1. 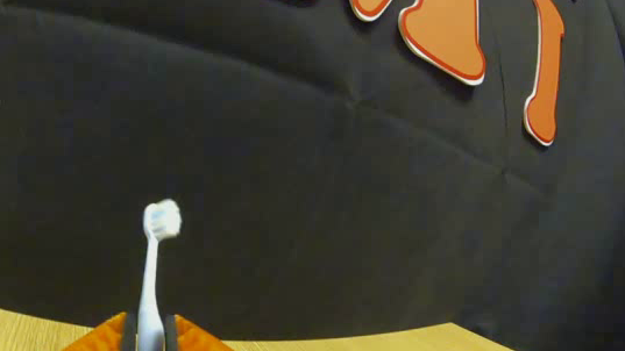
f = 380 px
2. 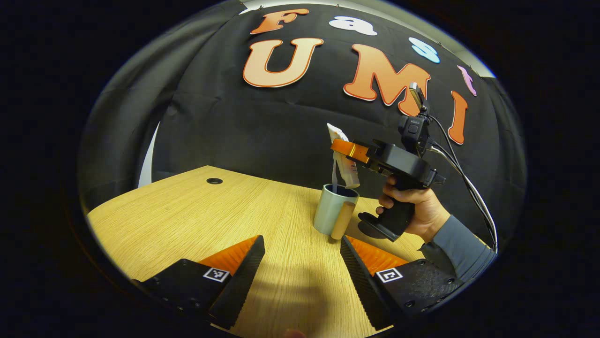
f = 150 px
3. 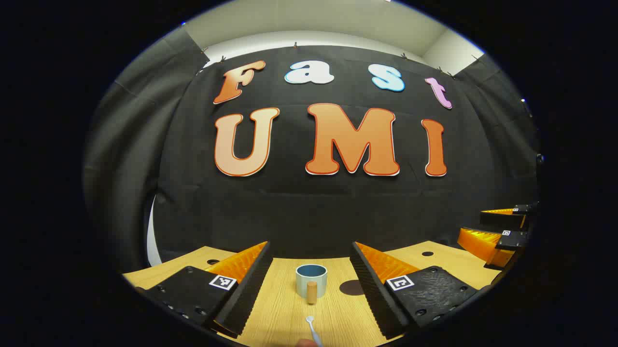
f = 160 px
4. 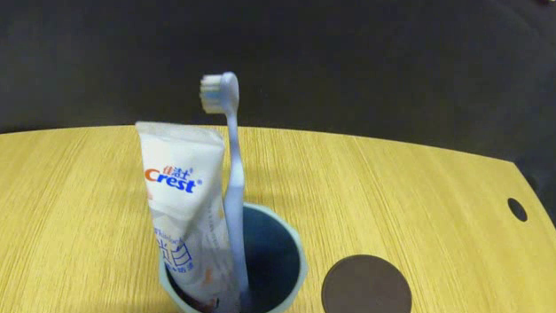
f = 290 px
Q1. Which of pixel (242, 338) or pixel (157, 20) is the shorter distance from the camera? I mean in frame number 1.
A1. pixel (157, 20)

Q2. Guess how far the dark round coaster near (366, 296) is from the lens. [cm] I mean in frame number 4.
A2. 24.4 cm

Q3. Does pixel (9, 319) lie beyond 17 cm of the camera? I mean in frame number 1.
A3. yes

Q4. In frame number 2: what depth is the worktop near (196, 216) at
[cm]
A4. 26.9 cm

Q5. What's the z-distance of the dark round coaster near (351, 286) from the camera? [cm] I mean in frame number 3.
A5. 34.1 cm

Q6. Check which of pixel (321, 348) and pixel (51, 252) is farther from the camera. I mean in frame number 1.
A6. pixel (321, 348)

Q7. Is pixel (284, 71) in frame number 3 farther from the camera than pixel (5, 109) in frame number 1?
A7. yes

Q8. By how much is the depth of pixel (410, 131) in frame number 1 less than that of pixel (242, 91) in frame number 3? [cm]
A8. 14.4 cm

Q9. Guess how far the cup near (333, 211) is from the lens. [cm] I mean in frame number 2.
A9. 29.2 cm

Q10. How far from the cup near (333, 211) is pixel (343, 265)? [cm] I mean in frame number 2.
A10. 12.7 cm

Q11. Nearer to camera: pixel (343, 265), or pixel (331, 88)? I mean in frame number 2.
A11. pixel (343, 265)

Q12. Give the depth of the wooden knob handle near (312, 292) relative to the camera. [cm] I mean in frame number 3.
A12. 25.0 cm

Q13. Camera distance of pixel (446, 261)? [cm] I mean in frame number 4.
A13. 29.4 cm

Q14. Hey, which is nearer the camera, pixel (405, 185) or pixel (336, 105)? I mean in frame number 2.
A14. pixel (405, 185)

